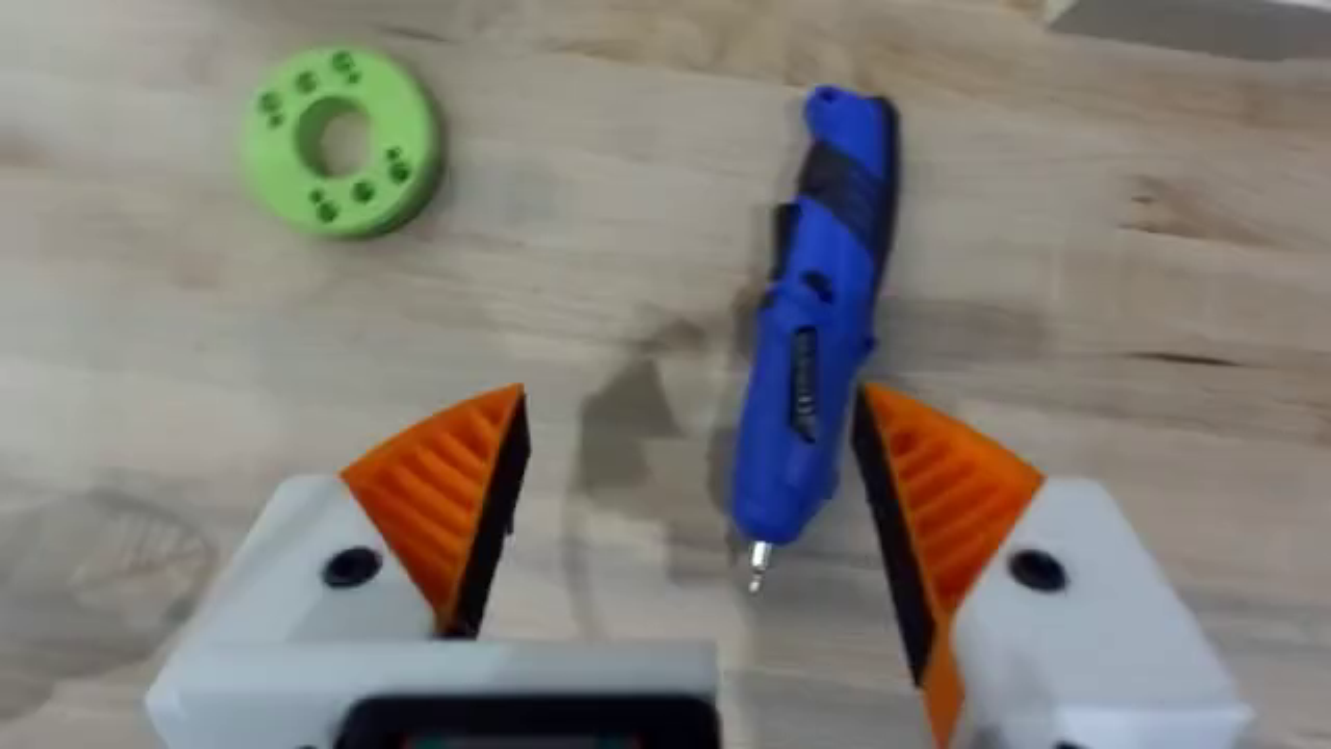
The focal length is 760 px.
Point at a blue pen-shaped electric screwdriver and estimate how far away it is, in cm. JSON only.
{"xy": [834, 227], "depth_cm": 33.0}
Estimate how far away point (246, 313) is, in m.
0.372
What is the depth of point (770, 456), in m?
0.327
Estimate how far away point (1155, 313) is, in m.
0.366
